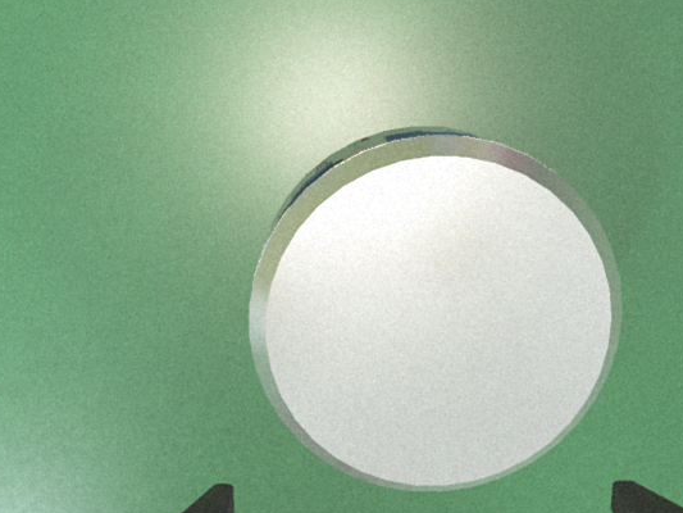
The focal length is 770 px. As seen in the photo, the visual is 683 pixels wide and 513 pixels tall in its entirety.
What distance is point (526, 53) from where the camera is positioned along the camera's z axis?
0.192 m

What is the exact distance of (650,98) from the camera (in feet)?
0.643

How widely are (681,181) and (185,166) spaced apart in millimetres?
128

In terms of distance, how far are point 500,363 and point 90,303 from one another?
10.7 cm

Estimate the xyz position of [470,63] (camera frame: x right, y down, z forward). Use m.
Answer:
(0.032, -0.048, 0.193)

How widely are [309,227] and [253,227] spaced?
3.9 centimetres

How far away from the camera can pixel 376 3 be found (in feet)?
0.618

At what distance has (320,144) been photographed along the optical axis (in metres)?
0.196

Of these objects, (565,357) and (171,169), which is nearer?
(565,357)

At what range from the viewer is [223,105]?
193 mm

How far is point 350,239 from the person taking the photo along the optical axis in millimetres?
166

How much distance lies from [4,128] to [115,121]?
2.8cm

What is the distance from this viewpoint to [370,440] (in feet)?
0.584

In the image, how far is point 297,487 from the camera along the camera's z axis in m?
0.219

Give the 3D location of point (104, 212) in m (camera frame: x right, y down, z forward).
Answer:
(-0.061, -0.011, 0.198)
